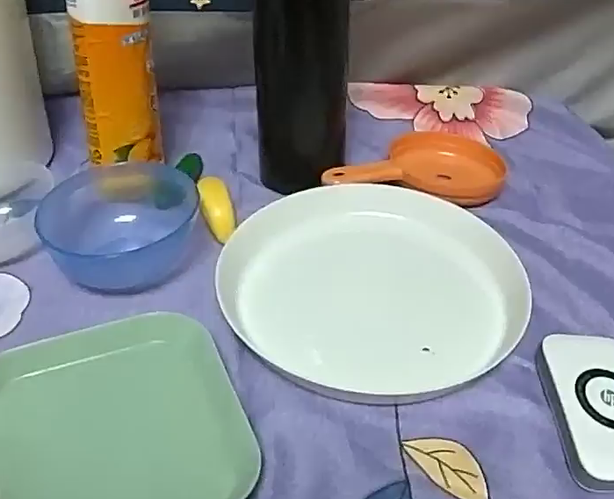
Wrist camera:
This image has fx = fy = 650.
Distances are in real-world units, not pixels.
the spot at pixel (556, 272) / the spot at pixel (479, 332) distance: 8.9 centimetres
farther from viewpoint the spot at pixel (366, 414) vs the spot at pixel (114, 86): the spot at pixel (114, 86)
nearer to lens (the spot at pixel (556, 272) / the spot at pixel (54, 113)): the spot at pixel (556, 272)
